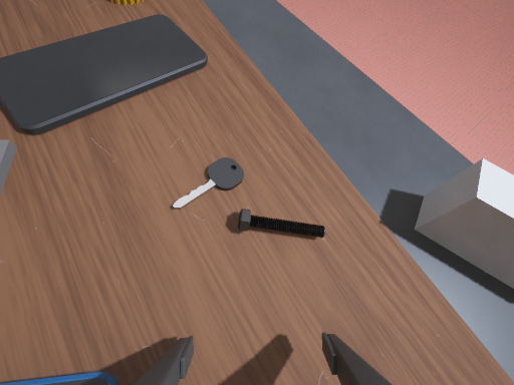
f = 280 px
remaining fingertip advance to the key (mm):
54
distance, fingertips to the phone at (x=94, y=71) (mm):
208
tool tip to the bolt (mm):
65
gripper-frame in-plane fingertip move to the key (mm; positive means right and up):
[-26, 78]
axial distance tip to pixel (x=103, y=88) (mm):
69
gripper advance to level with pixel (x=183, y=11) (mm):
144
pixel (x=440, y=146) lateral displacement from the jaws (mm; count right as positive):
162
